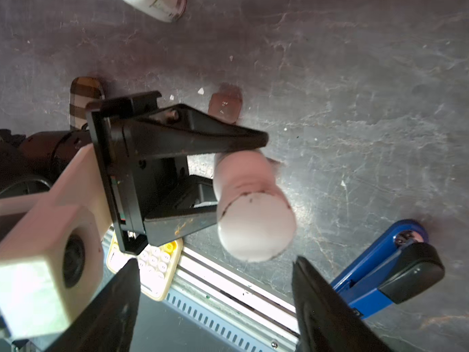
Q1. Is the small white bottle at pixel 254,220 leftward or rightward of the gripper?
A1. right

